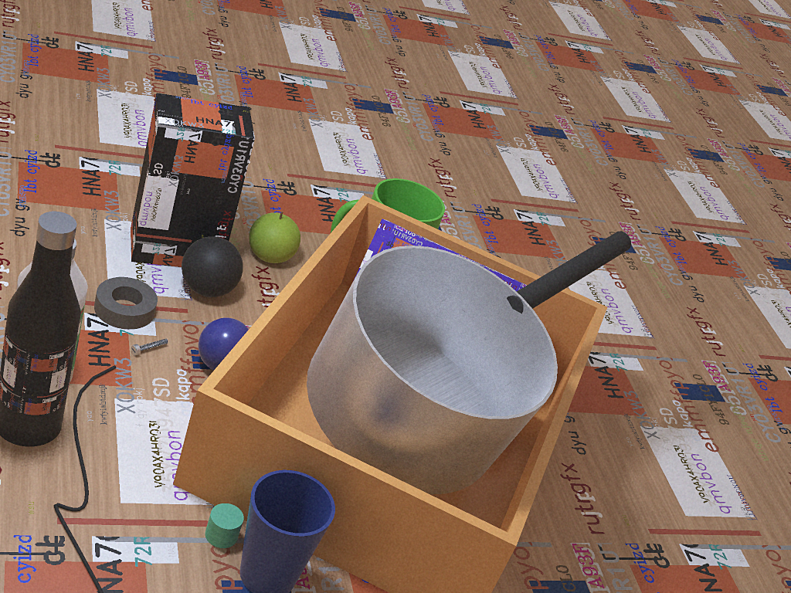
A gripper closing on the cylinder needs an opening of about 0.028 m.
The z-distance from the camera to the bolt is 1.198 m.
